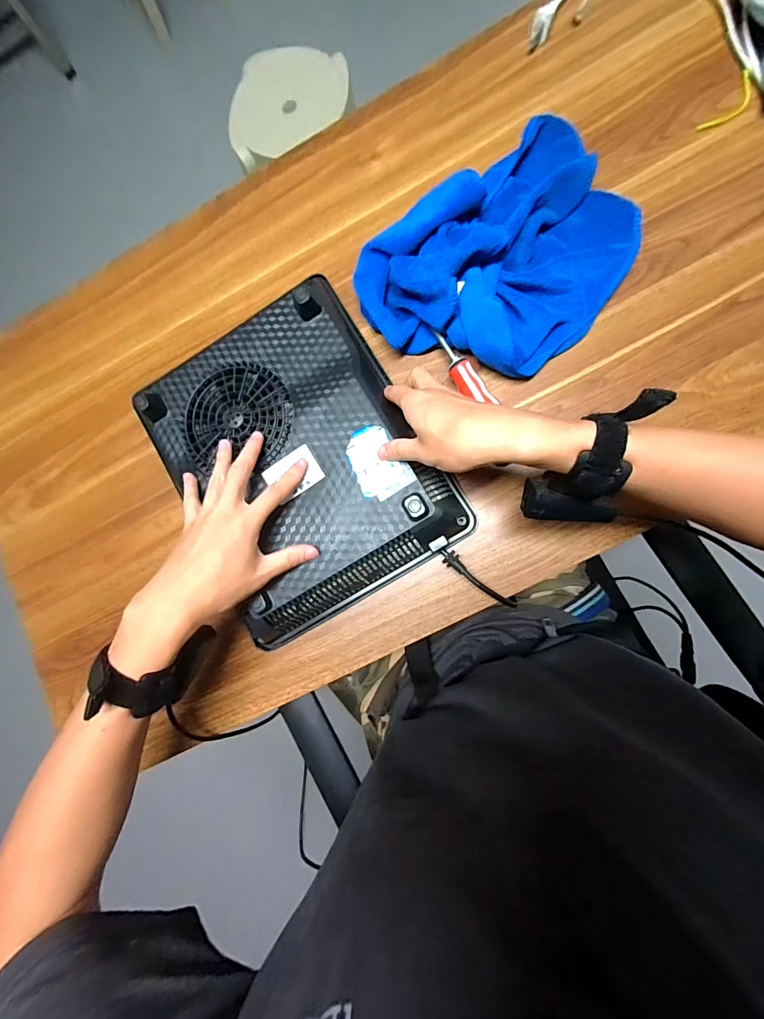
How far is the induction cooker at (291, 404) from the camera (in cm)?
41.8
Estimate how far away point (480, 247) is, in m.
0.376
